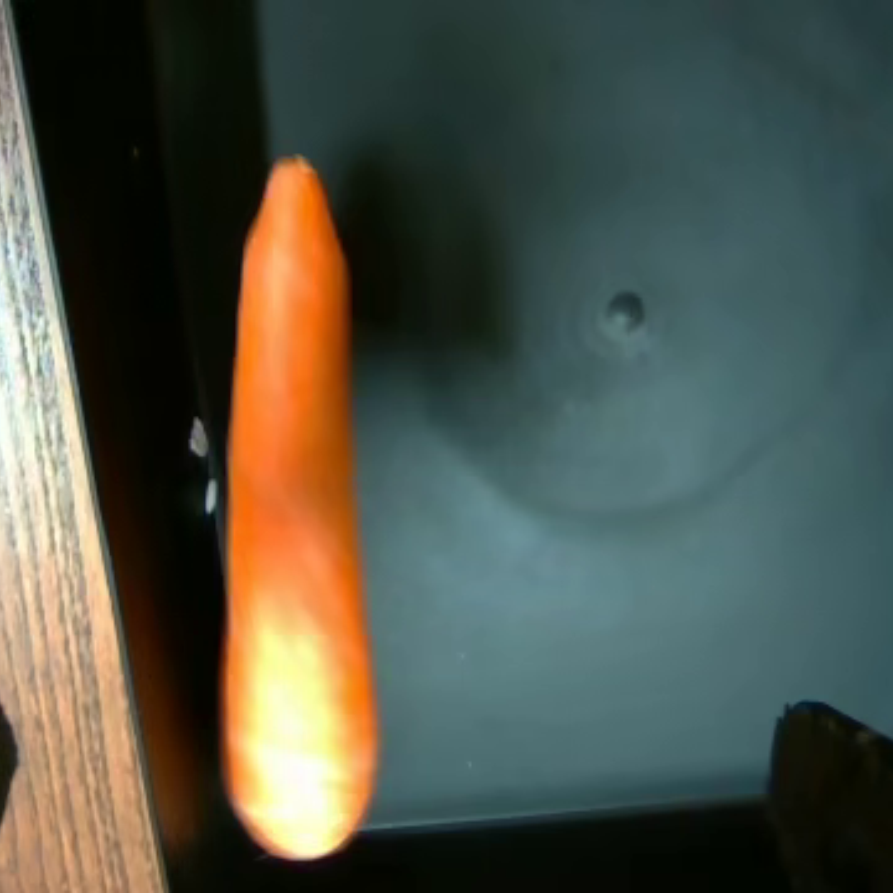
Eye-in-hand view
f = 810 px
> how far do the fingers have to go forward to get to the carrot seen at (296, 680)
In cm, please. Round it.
Roughly 4cm.
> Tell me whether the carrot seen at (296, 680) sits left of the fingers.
yes
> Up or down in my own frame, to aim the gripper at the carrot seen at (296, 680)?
Down.
